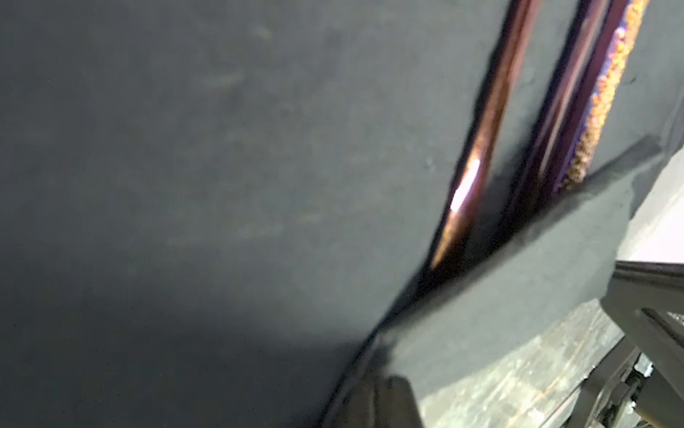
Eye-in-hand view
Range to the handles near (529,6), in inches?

Its depth is about 2.9in.

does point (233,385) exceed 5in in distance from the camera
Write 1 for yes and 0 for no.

0

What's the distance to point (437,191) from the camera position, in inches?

3.4in from the camera.

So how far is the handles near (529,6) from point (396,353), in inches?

They're about 2.5in apart.

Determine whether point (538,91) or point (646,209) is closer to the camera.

I'd say point (538,91).

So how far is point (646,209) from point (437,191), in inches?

6.7in

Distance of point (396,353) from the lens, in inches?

That's 3.9in.

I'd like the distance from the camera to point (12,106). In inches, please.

That's 1.6in.

